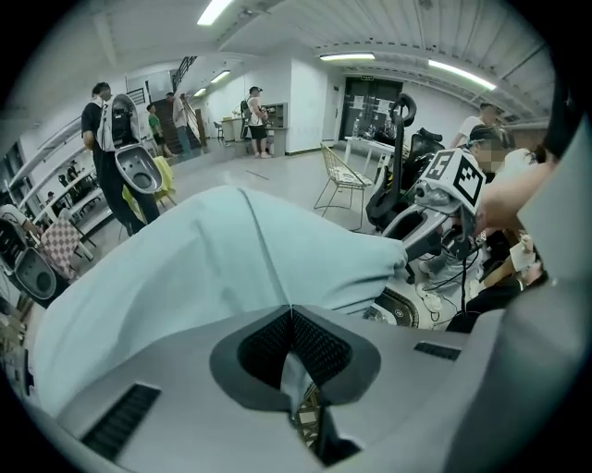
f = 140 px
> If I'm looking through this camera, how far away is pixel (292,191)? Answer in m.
1.90 metres
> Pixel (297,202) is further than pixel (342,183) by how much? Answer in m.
0.61 metres
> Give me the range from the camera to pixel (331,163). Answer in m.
1.19 metres
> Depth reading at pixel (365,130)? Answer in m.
1.63 metres
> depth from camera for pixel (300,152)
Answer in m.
3.50 metres
